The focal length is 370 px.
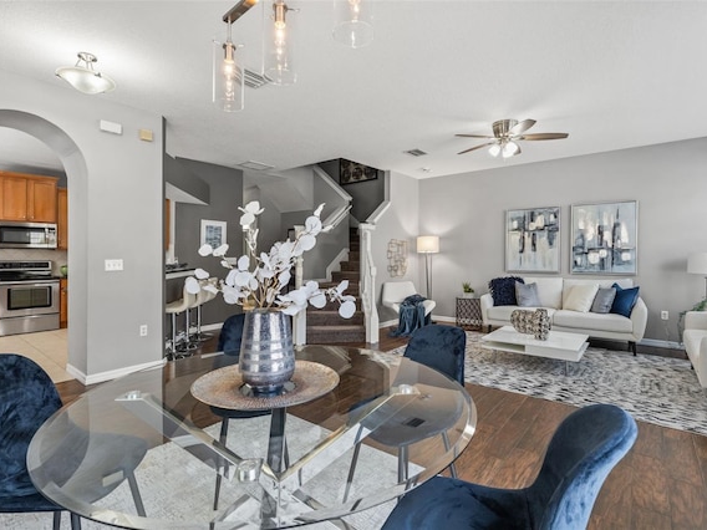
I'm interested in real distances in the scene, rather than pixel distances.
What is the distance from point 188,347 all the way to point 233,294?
152 inches

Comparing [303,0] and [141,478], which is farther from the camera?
[303,0]

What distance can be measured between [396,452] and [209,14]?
2.67 m

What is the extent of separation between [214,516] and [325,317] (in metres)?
4.32

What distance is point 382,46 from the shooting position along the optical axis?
2656mm

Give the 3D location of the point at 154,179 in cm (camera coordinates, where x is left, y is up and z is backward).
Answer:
(207, 89, -382)

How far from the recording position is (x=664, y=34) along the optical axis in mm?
2509

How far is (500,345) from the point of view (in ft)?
13.1

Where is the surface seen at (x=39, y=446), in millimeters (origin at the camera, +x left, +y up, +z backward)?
(979, -564, -1142)

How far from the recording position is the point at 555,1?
2210mm

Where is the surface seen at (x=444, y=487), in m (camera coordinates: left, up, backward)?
(-0.30, -0.72, -1.18)

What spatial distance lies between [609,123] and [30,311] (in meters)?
8.42

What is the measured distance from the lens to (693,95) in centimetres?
344

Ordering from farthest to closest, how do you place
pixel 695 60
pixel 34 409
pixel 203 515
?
pixel 695 60
pixel 34 409
pixel 203 515

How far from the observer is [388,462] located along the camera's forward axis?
1174 mm

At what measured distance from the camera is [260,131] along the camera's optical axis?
438 cm

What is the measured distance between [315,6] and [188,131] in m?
2.78

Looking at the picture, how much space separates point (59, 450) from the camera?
1147 millimetres

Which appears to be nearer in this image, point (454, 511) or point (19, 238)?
point (454, 511)

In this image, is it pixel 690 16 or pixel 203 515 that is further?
pixel 690 16

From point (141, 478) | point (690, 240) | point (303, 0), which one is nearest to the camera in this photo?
point (141, 478)

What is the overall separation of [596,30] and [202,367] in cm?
328

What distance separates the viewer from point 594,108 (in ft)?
12.3
